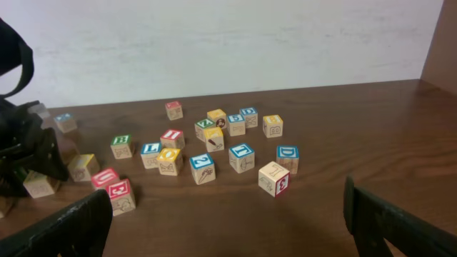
The left/right displacement of the blue-faced cube at x=241, y=154 relative to the tool tip is 0.021 m to the right.
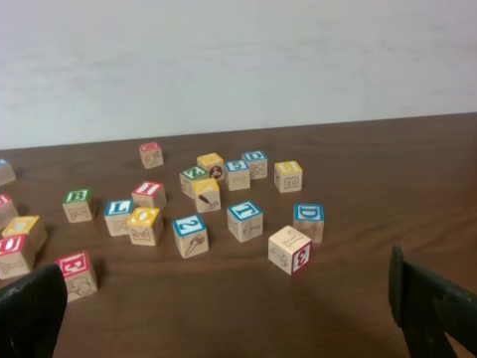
The left/right displacement of the blue-faced cube at x=244, y=214 relative to the tool tip is 0.019 m to the right.
